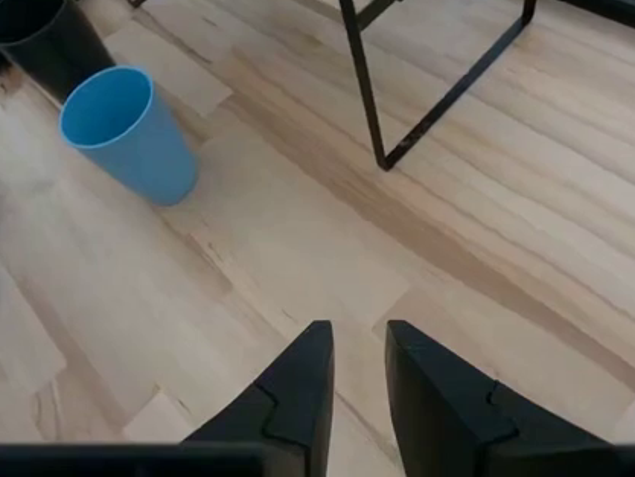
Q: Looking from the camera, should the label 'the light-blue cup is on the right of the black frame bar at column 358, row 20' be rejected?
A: yes
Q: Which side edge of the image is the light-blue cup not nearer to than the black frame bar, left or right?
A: right
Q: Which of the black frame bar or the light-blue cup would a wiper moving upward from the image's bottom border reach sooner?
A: the light-blue cup
